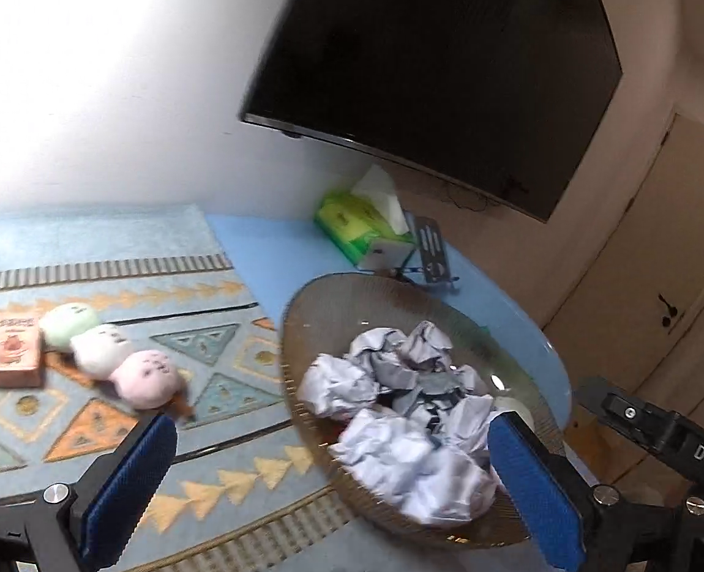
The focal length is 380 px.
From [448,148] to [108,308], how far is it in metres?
0.465

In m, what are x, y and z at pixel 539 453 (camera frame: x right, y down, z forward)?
(0.049, 0.042, 0.082)

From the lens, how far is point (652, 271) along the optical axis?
1689mm

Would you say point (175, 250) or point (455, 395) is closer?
point (455, 395)

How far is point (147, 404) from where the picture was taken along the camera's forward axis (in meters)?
0.199

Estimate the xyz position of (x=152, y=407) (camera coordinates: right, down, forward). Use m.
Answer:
(-0.125, 0.075, 0.203)

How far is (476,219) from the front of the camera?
0.892 metres

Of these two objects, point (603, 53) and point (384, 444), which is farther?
point (603, 53)

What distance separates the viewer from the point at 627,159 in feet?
4.789

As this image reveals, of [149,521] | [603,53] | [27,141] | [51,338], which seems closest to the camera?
[149,521]

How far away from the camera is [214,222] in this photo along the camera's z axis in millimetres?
446

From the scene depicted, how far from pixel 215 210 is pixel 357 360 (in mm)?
298

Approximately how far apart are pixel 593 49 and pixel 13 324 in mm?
1004

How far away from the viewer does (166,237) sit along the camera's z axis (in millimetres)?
375

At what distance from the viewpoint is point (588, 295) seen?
2043 mm

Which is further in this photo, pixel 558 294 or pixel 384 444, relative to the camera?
pixel 558 294

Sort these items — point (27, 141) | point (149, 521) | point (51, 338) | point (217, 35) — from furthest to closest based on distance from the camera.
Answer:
point (217, 35), point (27, 141), point (51, 338), point (149, 521)

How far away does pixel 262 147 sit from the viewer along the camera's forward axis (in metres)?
0.449

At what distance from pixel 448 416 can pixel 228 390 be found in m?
0.166

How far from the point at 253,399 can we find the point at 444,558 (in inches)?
7.37

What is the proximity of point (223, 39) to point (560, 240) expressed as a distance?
1520 millimetres

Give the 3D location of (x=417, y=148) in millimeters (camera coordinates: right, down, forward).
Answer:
(86, -179, 463)

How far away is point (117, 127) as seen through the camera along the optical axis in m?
0.313
